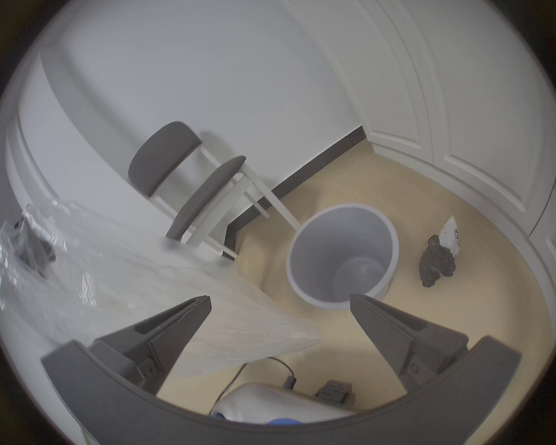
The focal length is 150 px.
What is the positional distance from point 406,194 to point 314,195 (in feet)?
1.520

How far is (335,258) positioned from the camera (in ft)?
1.457

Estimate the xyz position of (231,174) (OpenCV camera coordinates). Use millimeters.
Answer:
(-134, -138, 413)

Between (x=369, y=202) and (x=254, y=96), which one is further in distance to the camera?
(x=254, y=96)

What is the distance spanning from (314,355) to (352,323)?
5.98 inches

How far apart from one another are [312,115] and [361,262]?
31.42 inches

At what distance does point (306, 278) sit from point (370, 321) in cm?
29.4

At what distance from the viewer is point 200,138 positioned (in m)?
0.714

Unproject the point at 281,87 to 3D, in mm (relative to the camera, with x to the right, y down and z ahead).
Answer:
(23, -710, 625)

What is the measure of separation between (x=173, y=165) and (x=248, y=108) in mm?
483

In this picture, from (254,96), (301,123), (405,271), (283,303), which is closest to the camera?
(405,271)

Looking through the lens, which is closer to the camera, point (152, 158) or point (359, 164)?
point (152, 158)

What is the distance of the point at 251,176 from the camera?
18.29 inches

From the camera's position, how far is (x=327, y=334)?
0.370m

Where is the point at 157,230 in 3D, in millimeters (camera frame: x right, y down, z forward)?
(-679, 48, 706)

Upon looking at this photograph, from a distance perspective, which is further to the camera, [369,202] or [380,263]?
[369,202]

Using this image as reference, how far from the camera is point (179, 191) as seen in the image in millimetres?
824

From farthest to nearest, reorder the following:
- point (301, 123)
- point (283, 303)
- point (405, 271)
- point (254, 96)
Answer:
point (301, 123), point (254, 96), point (283, 303), point (405, 271)

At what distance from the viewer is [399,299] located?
0.306 m

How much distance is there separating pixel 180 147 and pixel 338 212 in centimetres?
74.0

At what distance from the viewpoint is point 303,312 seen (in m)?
0.460

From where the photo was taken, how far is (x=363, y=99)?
46.2 centimetres

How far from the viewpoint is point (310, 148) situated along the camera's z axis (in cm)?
85.1
